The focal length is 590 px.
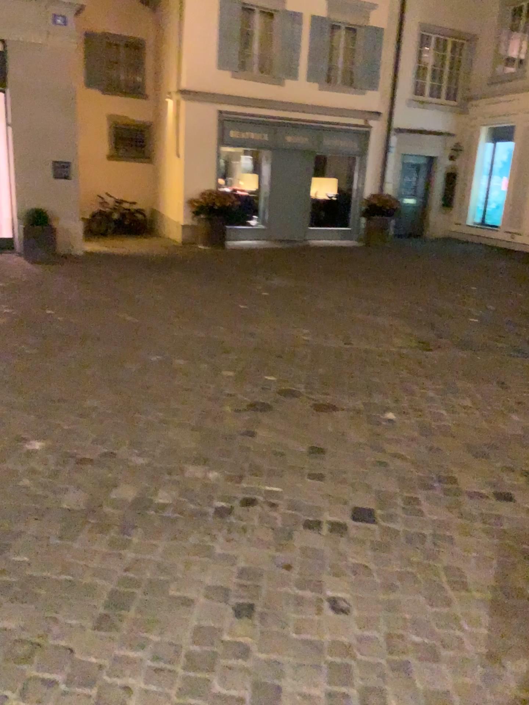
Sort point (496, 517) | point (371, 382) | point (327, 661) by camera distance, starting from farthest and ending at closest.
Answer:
point (371, 382) → point (496, 517) → point (327, 661)

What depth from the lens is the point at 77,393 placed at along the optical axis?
3.73 m

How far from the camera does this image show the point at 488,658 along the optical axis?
72.0 inches

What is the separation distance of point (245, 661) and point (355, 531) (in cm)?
86

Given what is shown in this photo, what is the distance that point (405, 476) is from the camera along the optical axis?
294cm

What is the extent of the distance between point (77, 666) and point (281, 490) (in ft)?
4.11

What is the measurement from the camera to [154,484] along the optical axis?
275cm

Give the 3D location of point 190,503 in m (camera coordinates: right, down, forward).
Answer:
(-0.33, 0.71, 2.61)

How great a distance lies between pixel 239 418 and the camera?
138 inches

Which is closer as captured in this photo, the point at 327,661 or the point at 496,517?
the point at 327,661

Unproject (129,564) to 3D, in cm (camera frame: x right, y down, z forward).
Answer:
(-50, 82, 218)

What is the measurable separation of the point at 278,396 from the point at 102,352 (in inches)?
60.5

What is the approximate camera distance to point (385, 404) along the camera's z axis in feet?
12.5

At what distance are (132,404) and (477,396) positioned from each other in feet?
7.62

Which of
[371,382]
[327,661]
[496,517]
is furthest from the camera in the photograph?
[371,382]

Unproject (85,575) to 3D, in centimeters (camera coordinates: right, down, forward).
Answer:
(-64, 83, 210)

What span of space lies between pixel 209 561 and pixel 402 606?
72 cm

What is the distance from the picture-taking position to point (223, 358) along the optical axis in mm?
4613

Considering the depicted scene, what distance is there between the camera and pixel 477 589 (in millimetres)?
2158

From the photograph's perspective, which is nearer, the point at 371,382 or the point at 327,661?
the point at 327,661

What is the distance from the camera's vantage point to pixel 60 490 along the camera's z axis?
8.76ft

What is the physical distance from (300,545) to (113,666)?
2.92 ft
